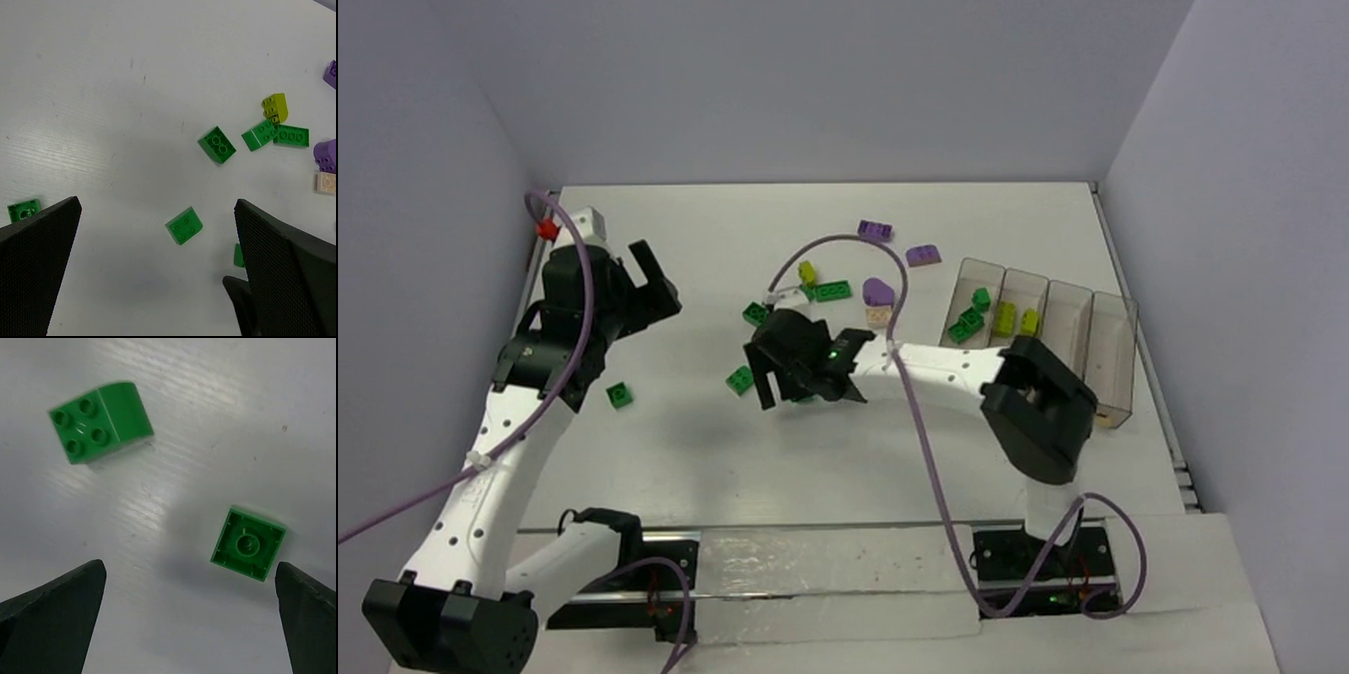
Prompt: What's the along-axis gap between the gripper tips and the upside-down green brick at (248,543)?
Response: Around 30 mm to go.

Prompt: Lateral offset, tool tip to the upside-down green brick at (248,543)?
Response: Something like 31 mm right.

Prompt: Exercise: find the lateral displacement from the fingertips to the sloped green brick at (100,422).
Response: Estimate: 50 mm left.

